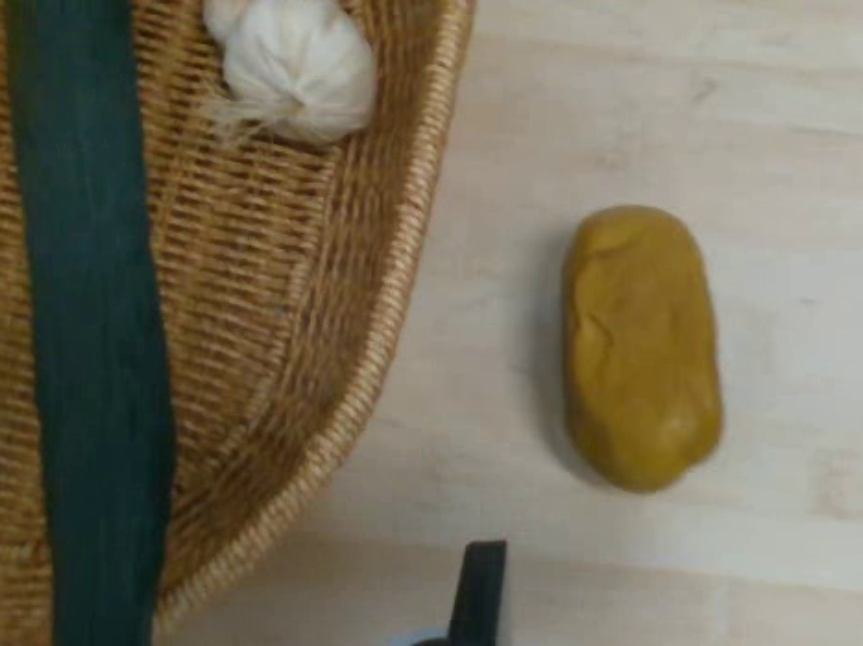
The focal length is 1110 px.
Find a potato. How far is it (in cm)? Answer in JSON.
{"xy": [644, 347], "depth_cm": 34.5}
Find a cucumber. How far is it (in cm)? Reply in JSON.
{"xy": [95, 408], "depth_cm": 30.6}
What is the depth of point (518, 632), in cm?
37.0
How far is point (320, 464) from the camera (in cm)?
30.3
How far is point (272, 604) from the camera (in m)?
0.368
